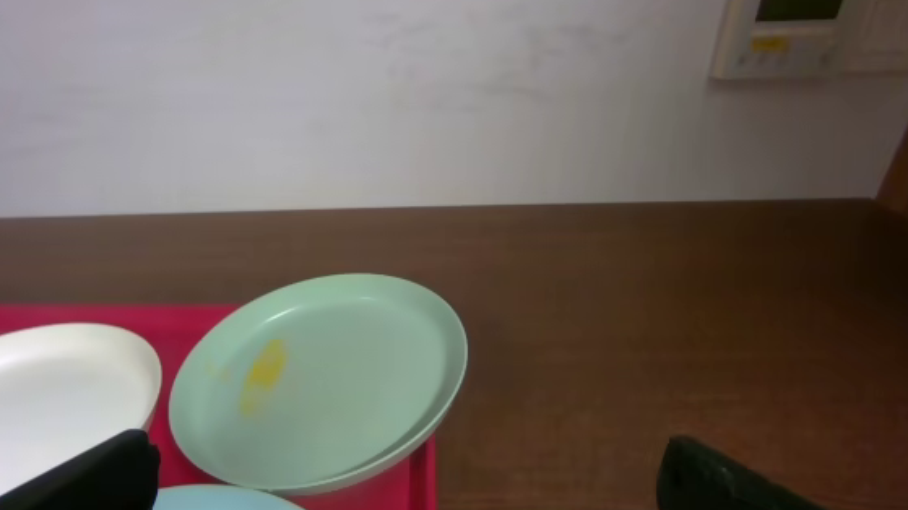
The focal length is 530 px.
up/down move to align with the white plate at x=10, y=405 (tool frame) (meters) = down 0.16
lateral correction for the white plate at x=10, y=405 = left
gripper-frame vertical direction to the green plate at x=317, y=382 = down
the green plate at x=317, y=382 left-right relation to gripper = left
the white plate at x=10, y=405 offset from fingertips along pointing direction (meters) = 0.20
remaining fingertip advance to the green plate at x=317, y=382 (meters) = 0.21
